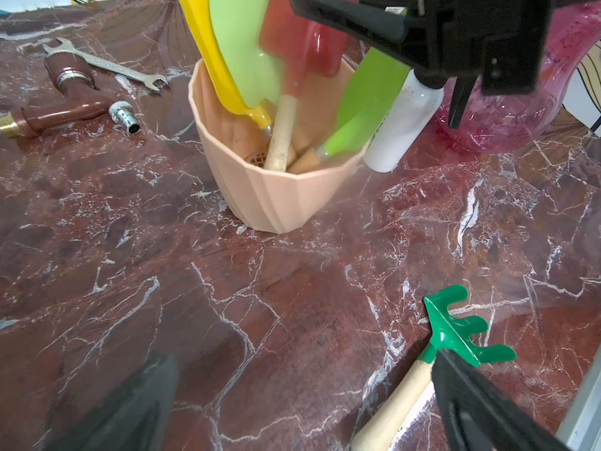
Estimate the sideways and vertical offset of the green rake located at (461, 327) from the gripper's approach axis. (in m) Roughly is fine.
0.15 meters to the right; 0.12 meters down
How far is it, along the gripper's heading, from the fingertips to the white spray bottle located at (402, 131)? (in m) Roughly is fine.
0.23 meters
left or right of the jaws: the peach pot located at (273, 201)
left
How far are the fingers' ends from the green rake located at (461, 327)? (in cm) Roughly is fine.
23 centimeters
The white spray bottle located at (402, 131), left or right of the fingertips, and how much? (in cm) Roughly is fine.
11 centimeters to the right
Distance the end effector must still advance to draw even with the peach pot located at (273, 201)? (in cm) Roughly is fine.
12 centimeters
